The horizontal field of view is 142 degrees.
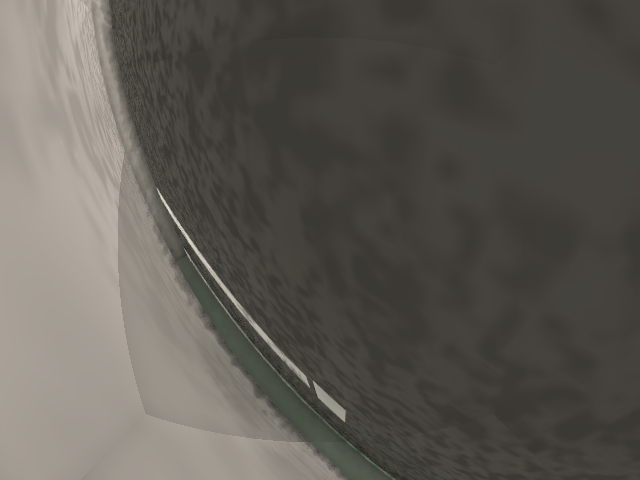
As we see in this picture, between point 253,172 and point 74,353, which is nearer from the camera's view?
point 74,353

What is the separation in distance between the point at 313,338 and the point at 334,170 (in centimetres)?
22.7

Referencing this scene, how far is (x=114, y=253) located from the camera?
6.6 centimetres

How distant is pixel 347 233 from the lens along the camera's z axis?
139 mm

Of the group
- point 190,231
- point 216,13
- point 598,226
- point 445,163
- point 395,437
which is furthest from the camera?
point 190,231

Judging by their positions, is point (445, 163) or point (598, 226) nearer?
point (598, 226)

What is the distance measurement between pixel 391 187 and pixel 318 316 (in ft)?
0.557

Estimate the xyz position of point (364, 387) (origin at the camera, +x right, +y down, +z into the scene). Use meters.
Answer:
(0.050, 0.165, 0.253)

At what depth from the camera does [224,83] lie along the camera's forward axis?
15.7 cm

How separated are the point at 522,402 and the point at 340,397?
337 mm

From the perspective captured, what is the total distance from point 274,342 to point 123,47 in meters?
1.048

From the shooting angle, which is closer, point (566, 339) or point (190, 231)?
point (566, 339)

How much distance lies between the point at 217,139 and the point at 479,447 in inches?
14.26

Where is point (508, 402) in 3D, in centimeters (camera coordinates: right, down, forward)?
(10.6, 9.2, 9.7)

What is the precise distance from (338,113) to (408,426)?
302 mm

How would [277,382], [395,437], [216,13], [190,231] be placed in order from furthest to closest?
[277,382] → [190,231] → [395,437] → [216,13]

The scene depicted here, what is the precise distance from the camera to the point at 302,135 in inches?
4.94

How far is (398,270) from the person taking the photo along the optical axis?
4.82 inches

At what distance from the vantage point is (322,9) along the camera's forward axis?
7.4cm

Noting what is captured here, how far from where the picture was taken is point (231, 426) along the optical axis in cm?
6.8

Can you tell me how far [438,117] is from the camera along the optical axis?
2.77 inches

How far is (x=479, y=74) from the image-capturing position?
52 mm

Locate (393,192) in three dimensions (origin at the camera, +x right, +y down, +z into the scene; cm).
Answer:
(3.0, -1.9, 10.1)
